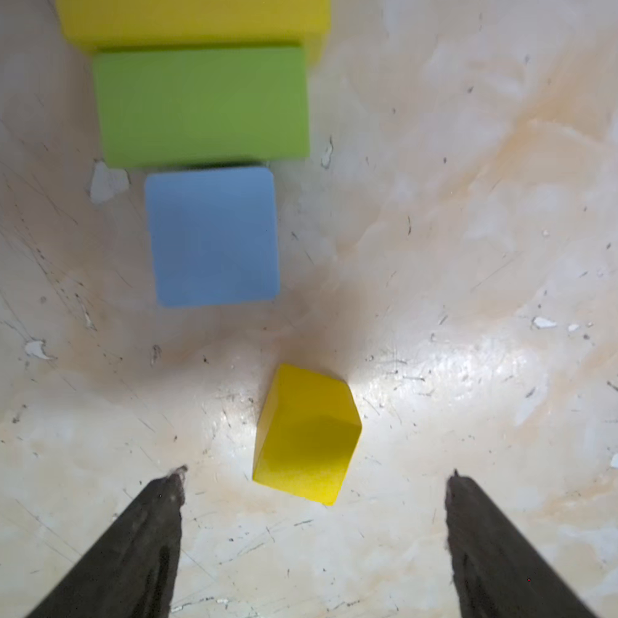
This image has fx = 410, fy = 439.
Input: If a line-scan sensor read this frame column by column starting from the right edge, which would it capture first, the green bar or the small yellow cube at 307,434?
Output: the small yellow cube
Input: Going from the top of the image toward the bottom, which do you get to later: the green bar or the light blue cube at 215,237?
Output: the light blue cube
Input: After rotating the photo 90 degrees clockwise, is the small yellow cube at 307,434 lower or higher than the green bar?
Output: lower
Input: Compared with the green bar, does the light blue cube at 215,237 have more room between it and the photo's top edge?
Output: yes
